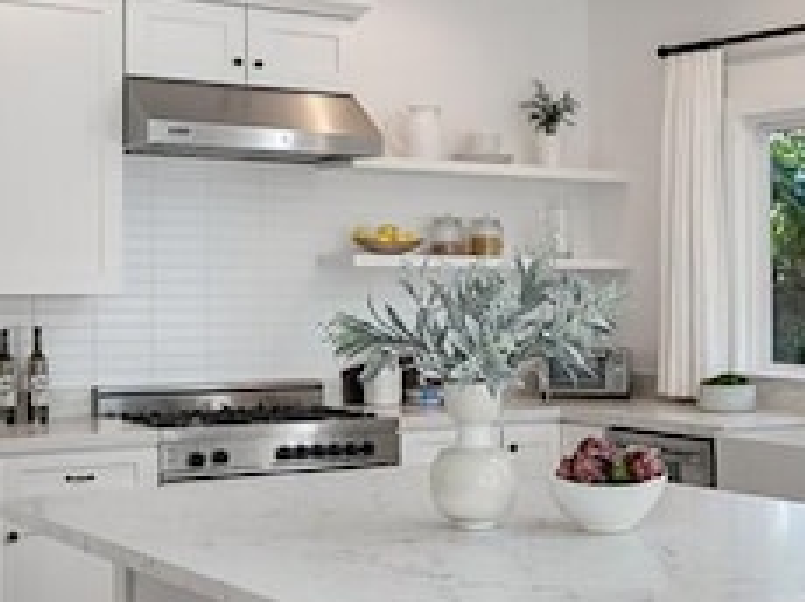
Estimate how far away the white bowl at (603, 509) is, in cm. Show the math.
Opposite edges: (552, 484), (669, 485)
Real size ≈ 21.8 cm
Size in the image = √((669 - 552)² + (485 - 484)²) = 117 px
Focal length ≈ 1650 px
Depth = focal length · real size / size in the image = 1650 · 21.8 / 117 = 307.4 cm
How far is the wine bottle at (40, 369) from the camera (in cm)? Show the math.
Opposite edges: (37, 325), (39, 424)
Real size ≈ 32.9 cm
Size in the image = √((39 - 37)² + (424 - 325)²) = 99 px
Depth = focal length · real size / size in the image = 1650 · 32.9 / 99 = 548.3 cm
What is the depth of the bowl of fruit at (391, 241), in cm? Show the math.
Opposite edges: (351, 239), (423, 239)
Real size ≈ 27.1 cm
Size in the image = 423 - 351 = 72 px
Depth = focal length · real size / size in the image = 1650 · 27.1 / 72 = 621.0 cm
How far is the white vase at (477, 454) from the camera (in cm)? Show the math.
Opposite edges: (476, 382), (471, 528)
Real size ≈ 28.2 cm
Size in the image = √((476 - 471)² + (528 - 382)²) = 146 px
Depth = focal length · real size / size in the image = 1650 · 28.2 / 146 = 318.7 cm
